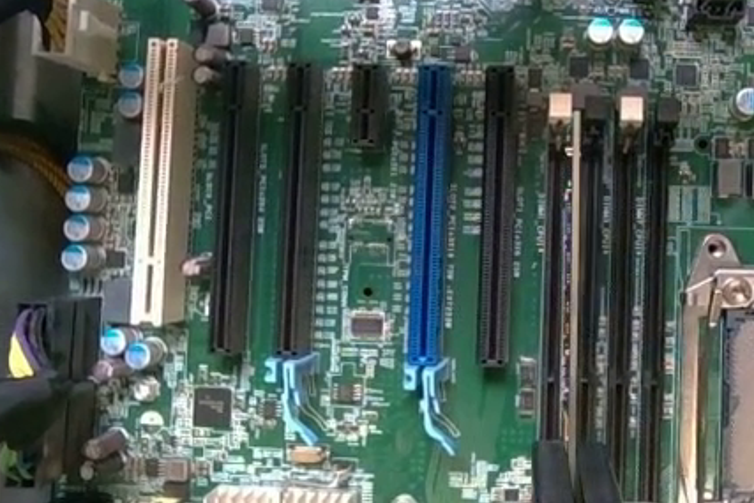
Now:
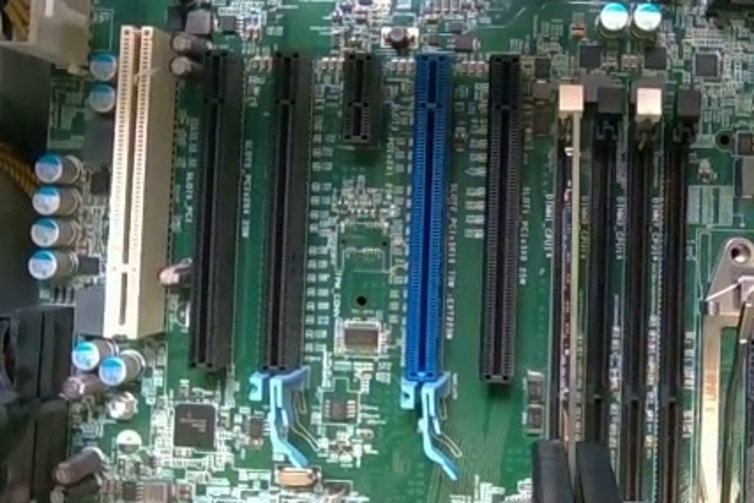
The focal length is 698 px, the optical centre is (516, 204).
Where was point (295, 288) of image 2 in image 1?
[306, 280]
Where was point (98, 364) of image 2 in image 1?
[124, 349]
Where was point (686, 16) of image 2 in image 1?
[667, 30]
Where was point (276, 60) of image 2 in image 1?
[289, 70]
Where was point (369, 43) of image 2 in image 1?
[376, 54]
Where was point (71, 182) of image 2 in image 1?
[100, 182]
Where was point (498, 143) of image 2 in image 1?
[494, 147]
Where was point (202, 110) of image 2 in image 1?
[221, 115]
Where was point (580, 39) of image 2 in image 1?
[569, 51]
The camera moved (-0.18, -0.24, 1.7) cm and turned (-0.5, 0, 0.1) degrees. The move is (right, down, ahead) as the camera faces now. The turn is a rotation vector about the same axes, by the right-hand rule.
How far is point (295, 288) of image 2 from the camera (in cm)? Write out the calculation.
Match in image 1: (306, 280)
Lens distortion: small
Without the rotation = (306, 280) rotated by (0.5, 0, -0.1) degrees = (306, 274)
Disparity in y = 274 − 288 = -14 px
Pixels from centre = 274 − 204 = 70 px
Depth = (focal length × move down − pixels from centre × move ahead) / disparity = (698 × (-0.24) − 70 × 1.7) / (-14) = (-167.52 − 119) / (-14) = -286.52 / (-14) = 20.5 cm
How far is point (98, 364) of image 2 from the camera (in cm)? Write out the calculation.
Match in image 1: (124, 349)
Lens distortion: small
Without the rotation = (124, 349) rotated by (0.5, 0, -0.1) degrees = (125, 343)
Disparity in x = 125 − 98 = 27 px
Pixels from centre = 125 − 516 = -391 px
Depth = (focal length × move right − pixels from centre × move ahead) / disparity = (698 × (-0.18) − (-391) × 1.7) / 27 = (-125.64 − (-664.7)) / 27 = 539.06 / 27 = 20.0 cm
